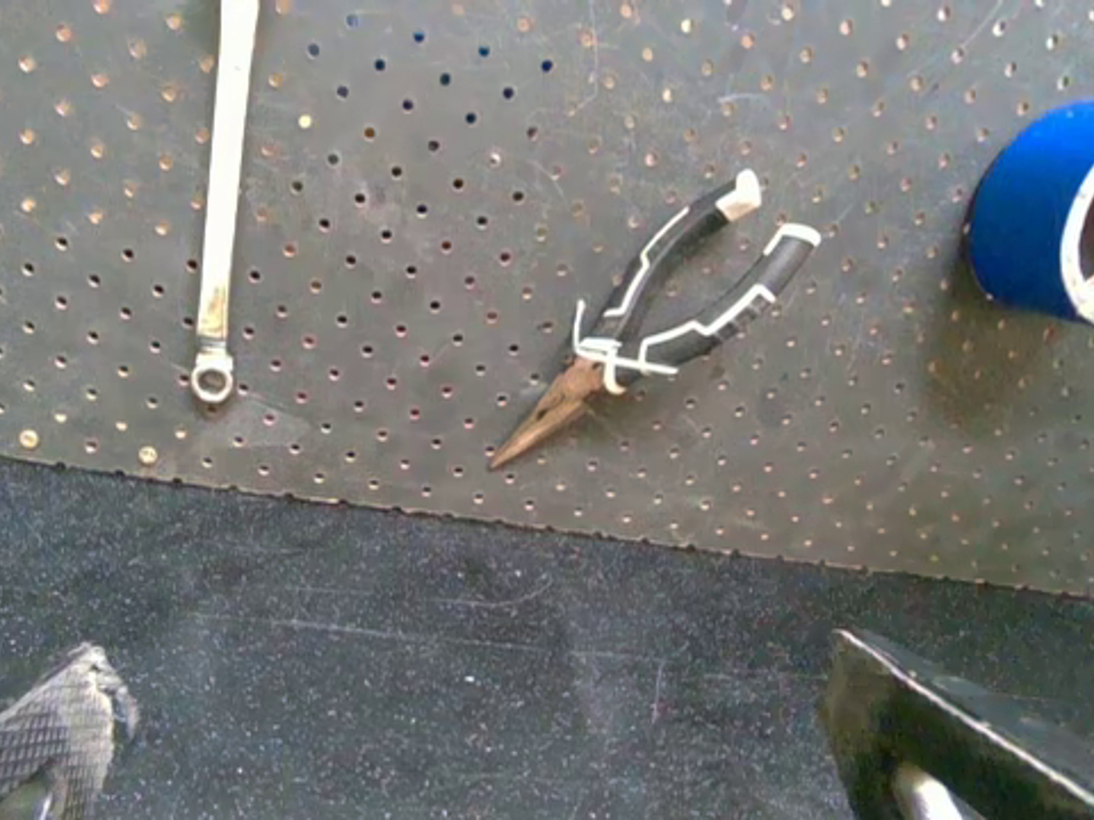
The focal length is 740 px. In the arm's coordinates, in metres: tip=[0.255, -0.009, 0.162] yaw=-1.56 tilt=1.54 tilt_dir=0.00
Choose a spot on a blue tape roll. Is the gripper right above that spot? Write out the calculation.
Blue tape roll: at (1081, 206)
Going straight down, the gripper lands: below the picture
Error right in the picture ~ 0.216 m
Error up in the picture ~ 0.229 m
Picture right, in the arm's axes = (cos(yaw), sin(yaw)) = (cos(-1.56), sin(-1.56)) = (0.011, -1.000)
Picture up, in the arm's axes = (-sin(yaw), cos(yaw)) = (1.000, 0.011)
Move = error right * picture right + error up * picture up = 0.216 * (0.011, -1.000) + 0.229 * (1.000, 0.011) = (0.231, -0.213) m
Goal = tip + move = (0.255, -0.009) + (0.231, -0.213) = (0.486, -0.222) m
Length of the move = sqrt(0.231**2 + (-0.213)**2) = 0.314 m
Lined up (within 0.02 m)? 0.314 >= 0.02, so no
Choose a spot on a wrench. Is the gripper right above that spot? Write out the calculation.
Wrench: at (222, 206)
Going straight down, the gripper lands: below the picture
Error right in the picture ~ -0.104 m
Error up in the picture ~ 0.222 m
Picture right, in the arm's axes = (cos(yaw), sin(yaw)) = (cos(-1.56), sin(-1.56)) = (0.011, -1.000)
Picture up, in the arm's axes = (-sin(yaw), cos(yaw)) = (1.000, 0.011)
Move = error right * picture right + error up * picture up = -0.104 * (0.011, -1.000) + 0.222 * (1.000, 0.011) = (0.221, 0.106) m
Goal = tip + move = (0.255, -0.009) + (0.221, 0.106) = (0.476, 0.097) m
Length of the move = sqrt(0.221**2 + 0.106**2) = 0.245 m
Lined up (within 0.02 m)? 0.245 >= 0.02, so no
